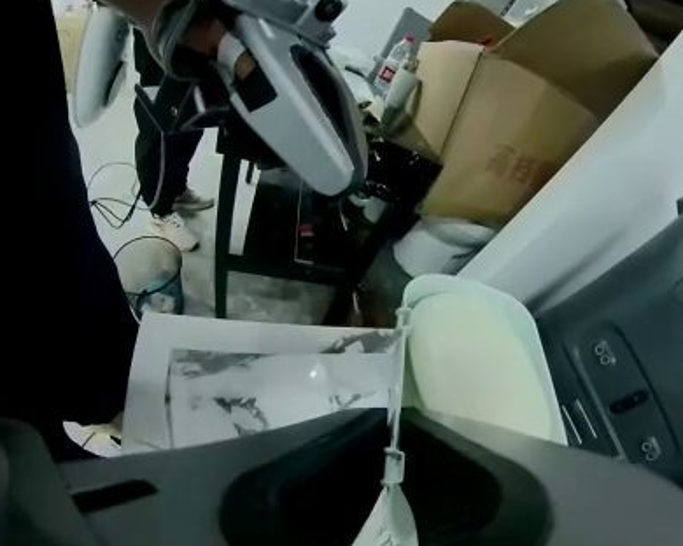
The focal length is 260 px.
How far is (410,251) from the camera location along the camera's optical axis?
3.778ft

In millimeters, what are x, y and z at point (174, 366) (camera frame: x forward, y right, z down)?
(206, -142, 76)

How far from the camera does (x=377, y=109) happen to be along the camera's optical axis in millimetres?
618

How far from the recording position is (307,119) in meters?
0.119

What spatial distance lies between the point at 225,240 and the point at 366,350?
2.083ft

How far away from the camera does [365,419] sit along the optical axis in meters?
0.097

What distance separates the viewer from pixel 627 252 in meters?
0.574

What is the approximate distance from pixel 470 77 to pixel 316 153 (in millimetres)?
595

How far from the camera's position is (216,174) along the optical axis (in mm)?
1596

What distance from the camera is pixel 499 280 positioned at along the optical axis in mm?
670

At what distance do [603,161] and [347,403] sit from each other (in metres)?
0.711

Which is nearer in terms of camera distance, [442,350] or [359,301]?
[442,350]

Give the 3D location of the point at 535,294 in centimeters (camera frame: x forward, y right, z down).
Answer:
(77.9, 68.1, 7.8)

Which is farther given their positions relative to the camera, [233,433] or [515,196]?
[515,196]

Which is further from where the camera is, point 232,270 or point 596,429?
point 232,270

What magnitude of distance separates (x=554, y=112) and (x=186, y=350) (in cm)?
88.1

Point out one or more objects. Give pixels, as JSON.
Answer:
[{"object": "dish", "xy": [482, 359]}]

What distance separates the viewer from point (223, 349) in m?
0.216
